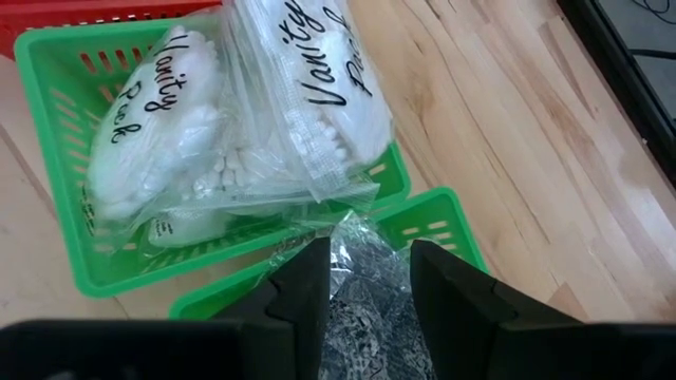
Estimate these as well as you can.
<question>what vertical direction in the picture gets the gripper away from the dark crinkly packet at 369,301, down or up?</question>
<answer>up</answer>
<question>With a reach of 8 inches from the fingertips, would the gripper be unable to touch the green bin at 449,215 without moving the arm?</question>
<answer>no</answer>
